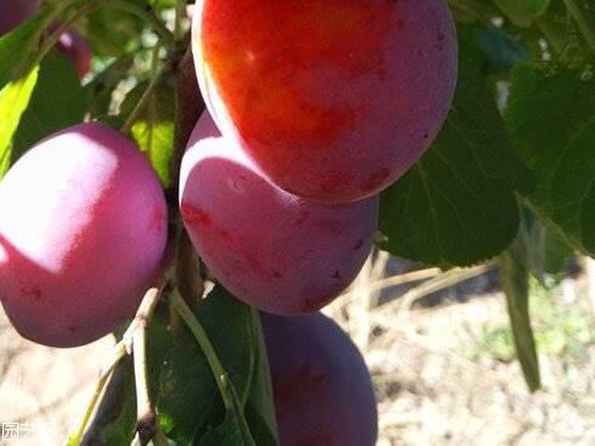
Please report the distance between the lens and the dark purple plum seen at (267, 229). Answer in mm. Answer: about 305 mm
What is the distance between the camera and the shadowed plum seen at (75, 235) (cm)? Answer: about 31.9 cm
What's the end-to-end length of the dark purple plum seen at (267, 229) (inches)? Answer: about 1.6 in
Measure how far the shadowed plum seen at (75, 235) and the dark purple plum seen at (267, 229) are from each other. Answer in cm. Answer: about 4.3 cm
